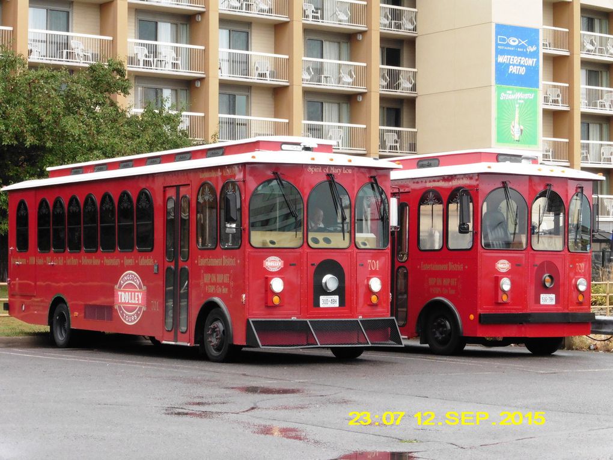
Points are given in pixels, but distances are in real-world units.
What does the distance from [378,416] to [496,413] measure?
1.19 metres

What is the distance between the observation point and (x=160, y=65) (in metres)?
45.0

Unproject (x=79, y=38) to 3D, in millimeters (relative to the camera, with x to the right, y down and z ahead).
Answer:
(-8276, -6975, 42781)

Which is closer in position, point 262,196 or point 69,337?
point 262,196

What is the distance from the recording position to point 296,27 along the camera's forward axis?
47.7 meters

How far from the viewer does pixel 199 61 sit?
45781mm

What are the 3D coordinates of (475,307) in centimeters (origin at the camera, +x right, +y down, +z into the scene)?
(269, 123, 1867)

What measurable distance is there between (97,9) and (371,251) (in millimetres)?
29461

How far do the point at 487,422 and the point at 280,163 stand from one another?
264 inches

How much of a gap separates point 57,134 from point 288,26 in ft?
57.5

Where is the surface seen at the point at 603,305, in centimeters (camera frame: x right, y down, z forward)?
(679, 173, 2694)

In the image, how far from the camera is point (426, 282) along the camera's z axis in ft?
64.3

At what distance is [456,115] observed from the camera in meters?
51.1

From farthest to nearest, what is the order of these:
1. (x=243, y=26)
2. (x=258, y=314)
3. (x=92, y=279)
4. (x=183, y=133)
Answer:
(x=243, y=26), (x=183, y=133), (x=92, y=279), (x=258, y=314)

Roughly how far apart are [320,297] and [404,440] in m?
7.18

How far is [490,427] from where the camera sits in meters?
10.5

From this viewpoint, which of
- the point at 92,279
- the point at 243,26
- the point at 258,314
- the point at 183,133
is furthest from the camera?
the point at 243,26

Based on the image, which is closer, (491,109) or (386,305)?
(386,305)

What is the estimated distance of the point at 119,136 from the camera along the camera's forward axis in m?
34.6

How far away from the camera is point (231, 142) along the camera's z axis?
17.2 m

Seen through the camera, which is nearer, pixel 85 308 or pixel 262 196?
pixel 262 196

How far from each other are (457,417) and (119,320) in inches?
368

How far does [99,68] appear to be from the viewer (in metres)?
36.8
